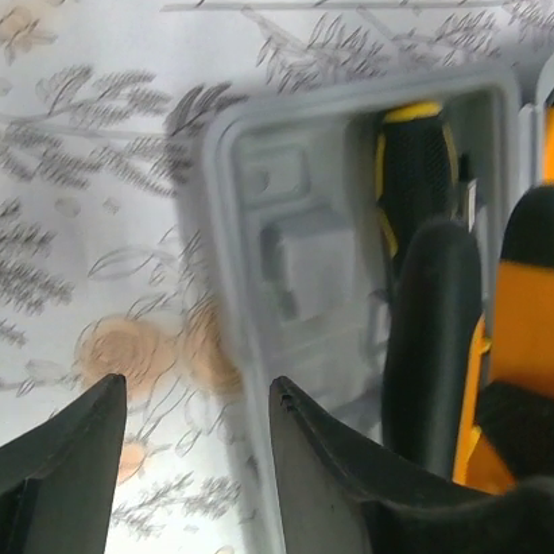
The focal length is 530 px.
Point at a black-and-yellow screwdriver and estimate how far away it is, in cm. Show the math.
Location: (415, 152)
Opposite edges: (378, 200), (457, 195)
Span in the image = sqrt((457 - 378)**2 + (200 - 195)**2) = 79 px
True span ~ 2.6 cm
Depth = focal length * true span / span in the image = 530 * 2.6 / 79 = 17.4 cm
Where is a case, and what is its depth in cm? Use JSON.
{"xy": [287, 159], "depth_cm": 17.7}
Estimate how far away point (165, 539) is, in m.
0.199
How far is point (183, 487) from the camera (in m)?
0.196
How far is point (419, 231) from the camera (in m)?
0.098
